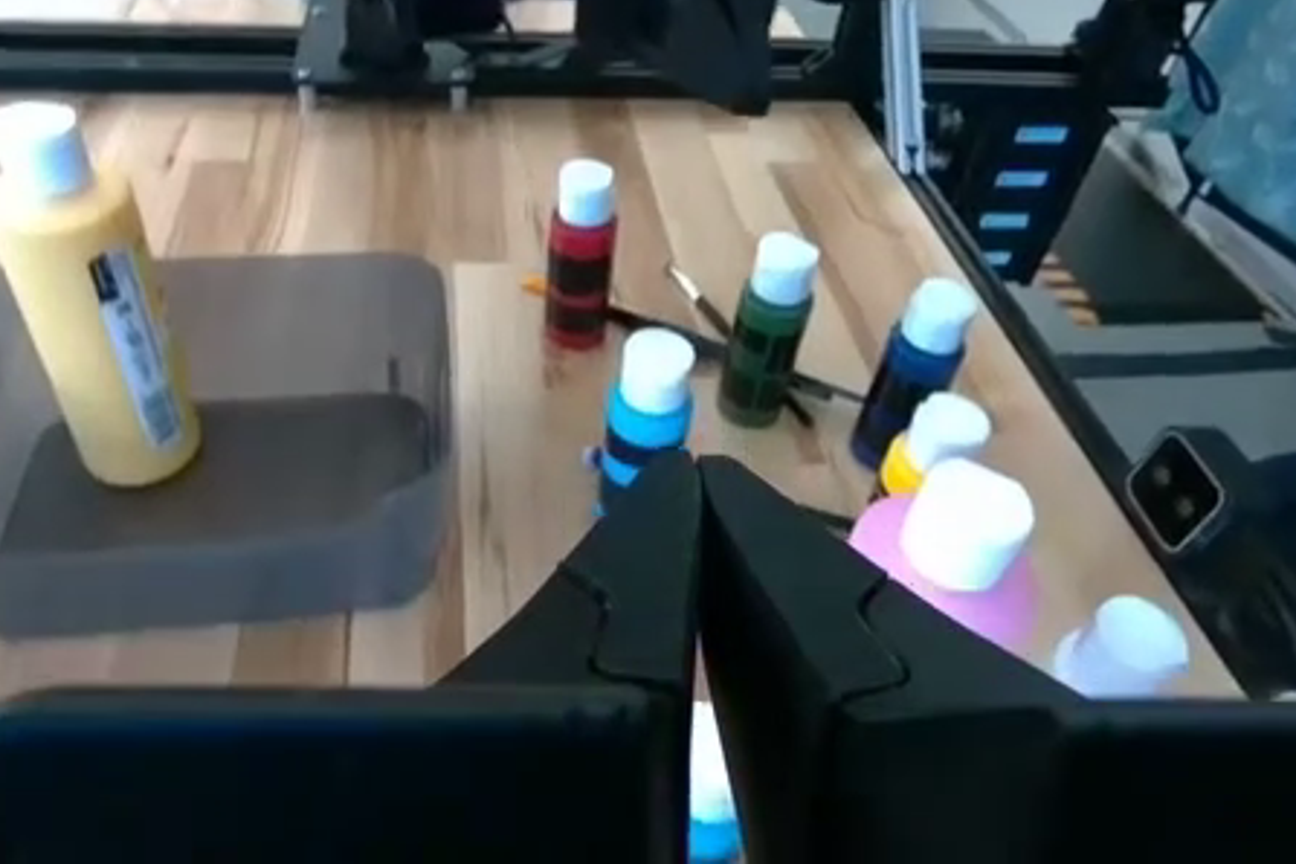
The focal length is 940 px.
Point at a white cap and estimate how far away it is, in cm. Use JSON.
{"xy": [966, 529], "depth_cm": 22.8}
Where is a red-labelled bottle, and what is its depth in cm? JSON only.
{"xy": [581, 265], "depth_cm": 47.2}
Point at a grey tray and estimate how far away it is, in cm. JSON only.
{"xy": [308, 413], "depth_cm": 45.4}
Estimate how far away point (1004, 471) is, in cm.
46.7
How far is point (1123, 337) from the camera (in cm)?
188.2
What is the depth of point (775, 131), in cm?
70.4
